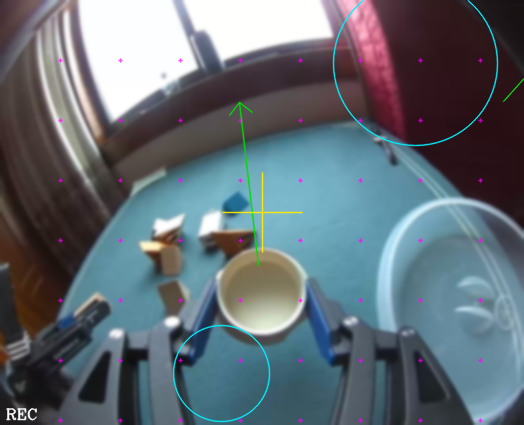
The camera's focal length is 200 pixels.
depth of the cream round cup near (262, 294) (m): 0.111
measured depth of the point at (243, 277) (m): 0.117
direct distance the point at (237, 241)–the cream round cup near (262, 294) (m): 0.111
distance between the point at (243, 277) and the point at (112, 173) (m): 0.908
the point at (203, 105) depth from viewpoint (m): 0.528
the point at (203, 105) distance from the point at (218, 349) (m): 0.641
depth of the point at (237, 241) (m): 0.215
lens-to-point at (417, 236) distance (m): 0.156
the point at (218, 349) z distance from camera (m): 0.156
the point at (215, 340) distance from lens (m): 0.164
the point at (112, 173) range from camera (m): 0.681
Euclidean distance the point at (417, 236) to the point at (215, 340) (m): 0.219
